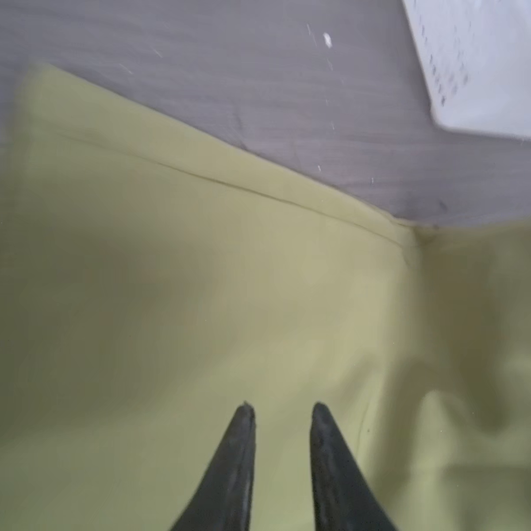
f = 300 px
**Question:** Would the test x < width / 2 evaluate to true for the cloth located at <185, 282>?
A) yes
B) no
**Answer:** A)

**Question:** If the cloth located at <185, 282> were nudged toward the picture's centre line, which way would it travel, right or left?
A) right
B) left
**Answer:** A)

